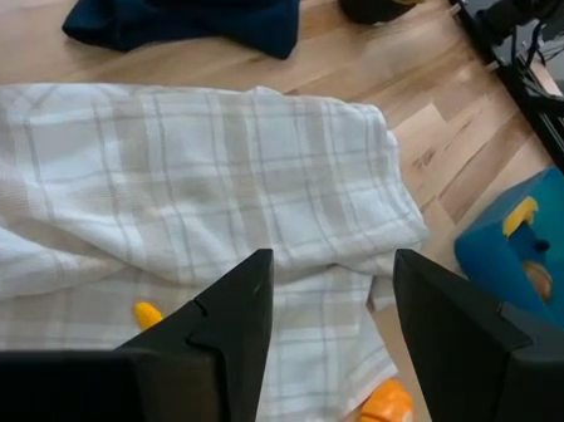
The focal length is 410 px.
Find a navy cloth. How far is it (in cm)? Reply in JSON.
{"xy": [141, 6], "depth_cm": 29.9}
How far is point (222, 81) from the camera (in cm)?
36.2
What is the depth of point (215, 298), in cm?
7.5
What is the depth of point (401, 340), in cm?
37.1
